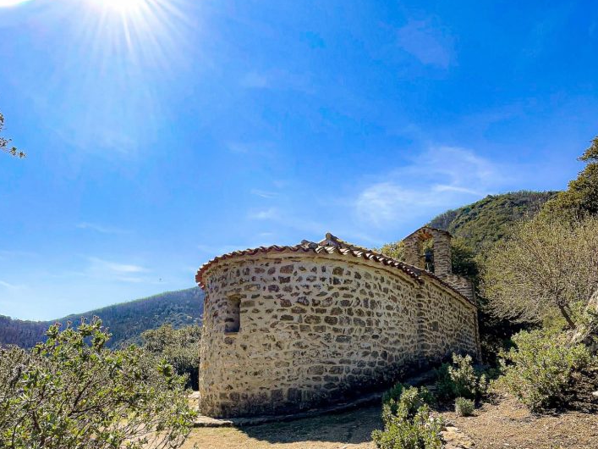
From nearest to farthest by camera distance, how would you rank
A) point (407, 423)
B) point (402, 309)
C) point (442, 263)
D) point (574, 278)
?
point (407, 423), point (402, 309), point (574, 278), point (442, 263)

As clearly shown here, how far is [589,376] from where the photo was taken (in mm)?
4743

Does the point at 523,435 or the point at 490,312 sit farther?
the point at 490,312

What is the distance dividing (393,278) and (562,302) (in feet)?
22.1

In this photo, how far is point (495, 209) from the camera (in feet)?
143

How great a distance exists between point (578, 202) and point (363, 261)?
16916 millimetres

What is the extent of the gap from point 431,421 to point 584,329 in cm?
300

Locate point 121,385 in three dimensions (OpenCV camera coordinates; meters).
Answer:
(-1.27, 1.16, 2.74)

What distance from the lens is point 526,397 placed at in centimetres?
463

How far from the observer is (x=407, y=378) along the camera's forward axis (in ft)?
29.3

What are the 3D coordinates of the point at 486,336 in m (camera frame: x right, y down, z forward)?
(10.79, 6.46, 21.28)

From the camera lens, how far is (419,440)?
3.40m

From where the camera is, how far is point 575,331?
5.51 m

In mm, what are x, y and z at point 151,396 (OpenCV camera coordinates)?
(-1093, 1283, 2829)

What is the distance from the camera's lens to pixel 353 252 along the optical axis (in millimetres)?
8311

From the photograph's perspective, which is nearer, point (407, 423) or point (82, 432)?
point (82, 432)

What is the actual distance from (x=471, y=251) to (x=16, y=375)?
87.4 ft

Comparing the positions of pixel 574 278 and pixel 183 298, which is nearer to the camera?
pixel 574 278

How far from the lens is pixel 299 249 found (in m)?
8.08

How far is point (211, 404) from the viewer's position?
8231 mm

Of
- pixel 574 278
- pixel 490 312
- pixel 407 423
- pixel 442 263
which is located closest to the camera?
pixel 407 423

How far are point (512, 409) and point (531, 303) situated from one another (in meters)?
9.65

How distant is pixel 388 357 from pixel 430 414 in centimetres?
331
